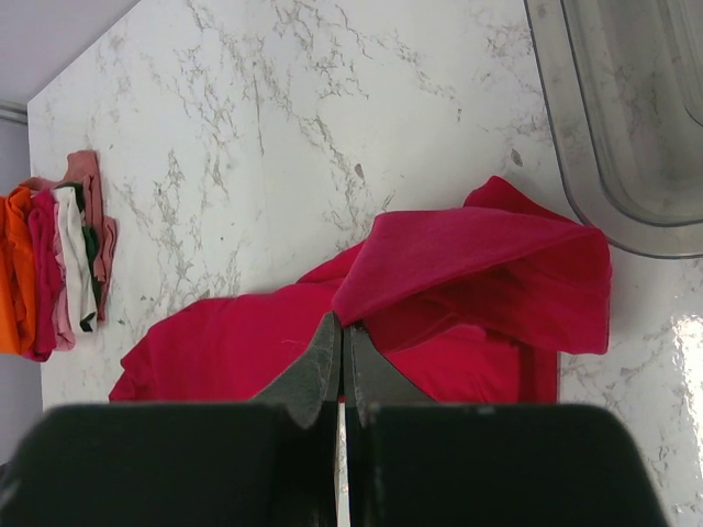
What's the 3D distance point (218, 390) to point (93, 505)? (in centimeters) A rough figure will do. 43
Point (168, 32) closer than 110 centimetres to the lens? yep
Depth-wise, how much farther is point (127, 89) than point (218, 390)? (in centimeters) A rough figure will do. 15
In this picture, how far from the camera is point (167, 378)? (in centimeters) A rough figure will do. 47
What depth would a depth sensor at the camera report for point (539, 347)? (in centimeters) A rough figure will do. 26
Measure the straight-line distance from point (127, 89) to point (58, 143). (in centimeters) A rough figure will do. 22
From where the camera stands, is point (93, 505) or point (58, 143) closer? point (93, 505)
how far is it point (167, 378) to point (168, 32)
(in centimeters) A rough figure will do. 42
